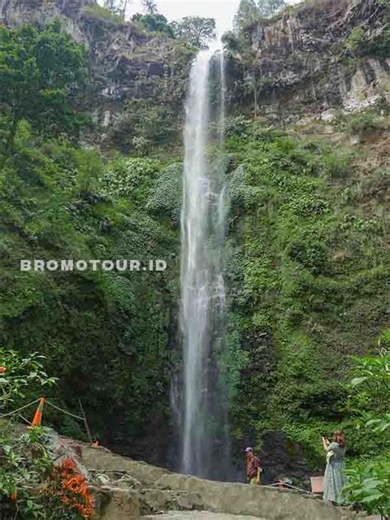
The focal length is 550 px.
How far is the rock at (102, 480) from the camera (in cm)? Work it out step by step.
Opposite edges: (94, 478), (109, 478)
True size ≈ 17.3 cm
Apparent size = 109 − 94 = 15 px
Depth = focal length × true size / apparent size = 550 × 17.3 / 15 = 634.3 cm
